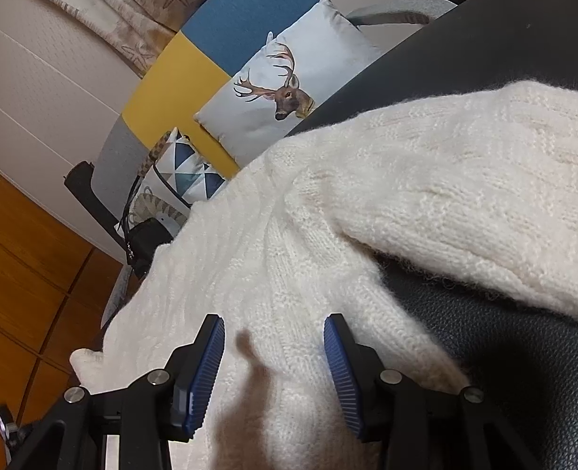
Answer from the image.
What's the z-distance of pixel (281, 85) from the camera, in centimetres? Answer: 66.8 centimetres
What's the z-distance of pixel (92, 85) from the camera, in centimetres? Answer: 95.2 centimetres
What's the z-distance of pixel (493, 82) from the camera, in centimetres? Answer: 14.3 centimetres
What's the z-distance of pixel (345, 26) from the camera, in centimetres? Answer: 61.1 centimetres
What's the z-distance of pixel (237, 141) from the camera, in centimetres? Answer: 76.1 centimetres
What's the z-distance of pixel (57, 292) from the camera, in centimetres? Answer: 113.3 centimetres
